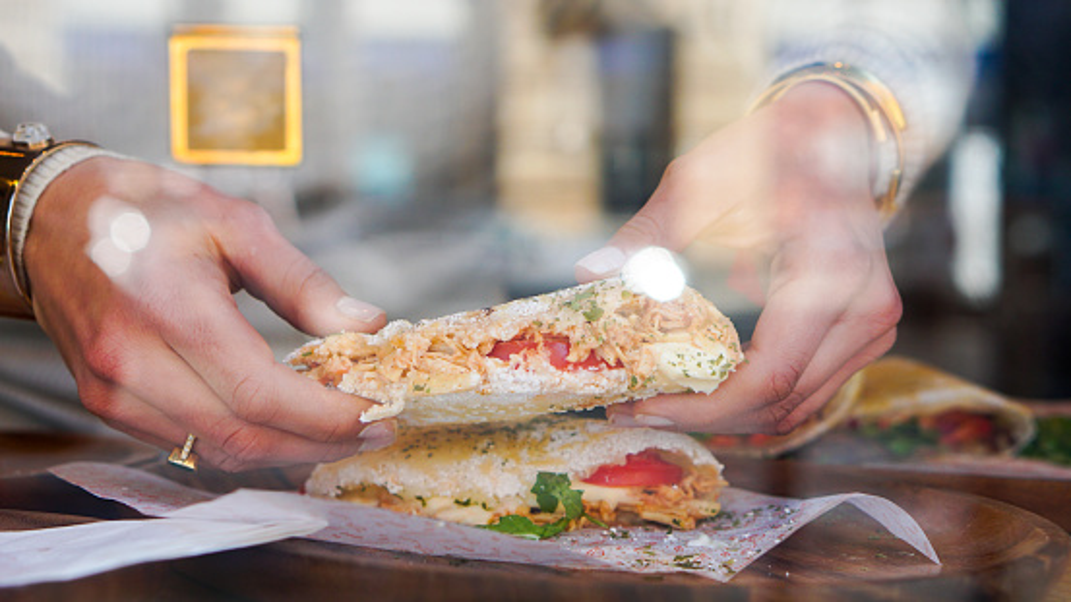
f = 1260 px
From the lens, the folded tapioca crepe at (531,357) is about 0.41 m away.
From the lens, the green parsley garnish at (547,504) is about 0.45 m away.
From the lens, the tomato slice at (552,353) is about 0.41 m away.
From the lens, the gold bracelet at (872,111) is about 0.43 m away.
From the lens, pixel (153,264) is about 0.41 m away.
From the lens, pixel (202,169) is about 0.43 m away.
